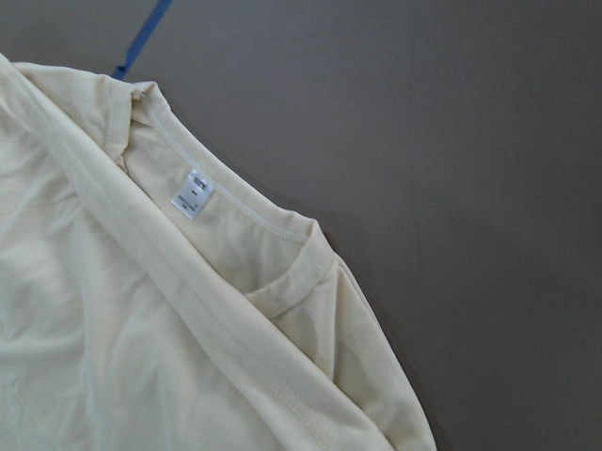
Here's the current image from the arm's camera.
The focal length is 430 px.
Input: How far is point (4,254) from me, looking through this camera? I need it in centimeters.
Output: 31.7 centimeters
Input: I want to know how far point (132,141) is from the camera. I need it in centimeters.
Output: 29.0 centimeters
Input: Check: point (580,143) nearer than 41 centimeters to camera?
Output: yes
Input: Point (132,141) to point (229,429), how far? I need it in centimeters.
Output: 19.2 centimeters
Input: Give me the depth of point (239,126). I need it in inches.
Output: 10.4 inches
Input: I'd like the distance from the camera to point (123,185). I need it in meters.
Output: 0.277 meters
